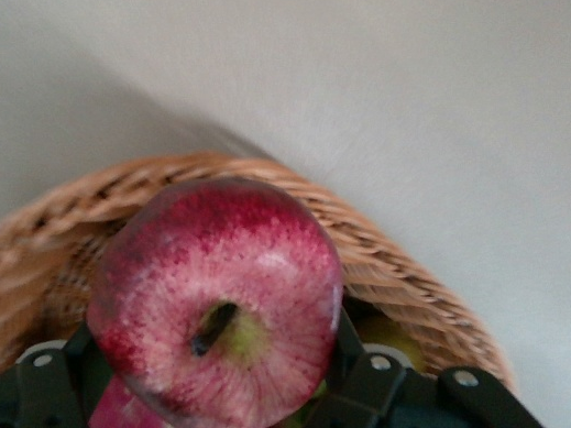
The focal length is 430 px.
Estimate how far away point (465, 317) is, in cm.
24.4
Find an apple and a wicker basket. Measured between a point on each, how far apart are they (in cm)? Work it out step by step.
Apple: pixel (213, 313), depth ≈ 11.1 cm
Wicker basket: pixel (18, 293), depth ≈ 20.4 cm
Difference in the image plane ≈ 10.4 cm
Depth difference = 20.4 − 11.1 = 9.3 cm
Total distance = √(difference in the image plane² + depth difference²) = √(10.4² + 9.3²) = 14.0 cm
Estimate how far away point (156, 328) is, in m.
0.10
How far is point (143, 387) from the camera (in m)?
0.11
